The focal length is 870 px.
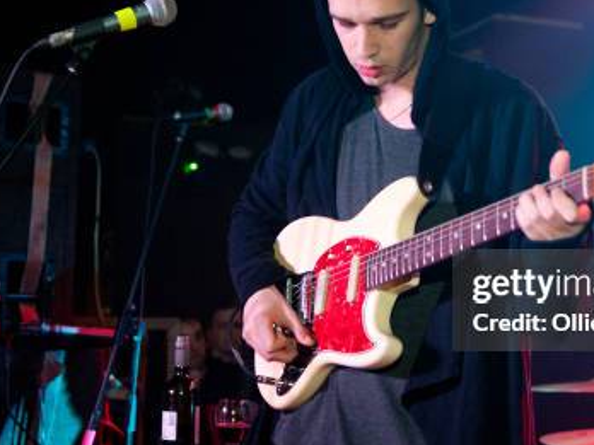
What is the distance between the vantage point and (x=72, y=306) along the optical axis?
4.61 meters

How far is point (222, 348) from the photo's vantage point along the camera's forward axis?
221 inches

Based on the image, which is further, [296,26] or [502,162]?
[296,26]

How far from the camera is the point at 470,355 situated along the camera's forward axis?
5.75 feet

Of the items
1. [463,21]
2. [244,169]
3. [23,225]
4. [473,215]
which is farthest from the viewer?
[244,169]

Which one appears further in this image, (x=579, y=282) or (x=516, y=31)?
(x=516, y=31)

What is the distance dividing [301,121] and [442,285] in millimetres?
626

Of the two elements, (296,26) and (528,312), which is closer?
(528,312)

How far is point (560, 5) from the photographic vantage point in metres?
5.08

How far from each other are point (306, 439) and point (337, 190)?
0.58 meters

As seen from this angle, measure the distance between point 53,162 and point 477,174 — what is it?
3.09 meters

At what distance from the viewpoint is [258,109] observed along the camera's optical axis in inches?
260

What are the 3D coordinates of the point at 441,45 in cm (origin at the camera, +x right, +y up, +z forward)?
(35, 43, 206)

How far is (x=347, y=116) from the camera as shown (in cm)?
214

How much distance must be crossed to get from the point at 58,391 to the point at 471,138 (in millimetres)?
2917

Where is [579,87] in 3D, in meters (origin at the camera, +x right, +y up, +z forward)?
(1.79, 0.85, 5.36)

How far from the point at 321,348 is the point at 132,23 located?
0.92m

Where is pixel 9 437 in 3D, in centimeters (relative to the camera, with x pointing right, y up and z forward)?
(-129, -96, 405)

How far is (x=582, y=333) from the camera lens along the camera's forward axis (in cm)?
249

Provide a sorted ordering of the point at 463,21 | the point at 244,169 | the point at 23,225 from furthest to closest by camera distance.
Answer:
the point at 244,169
the point at 463,21
the point at 23,225

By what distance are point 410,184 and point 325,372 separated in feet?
1.51

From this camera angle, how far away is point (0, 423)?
4.02 m

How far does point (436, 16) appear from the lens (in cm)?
209
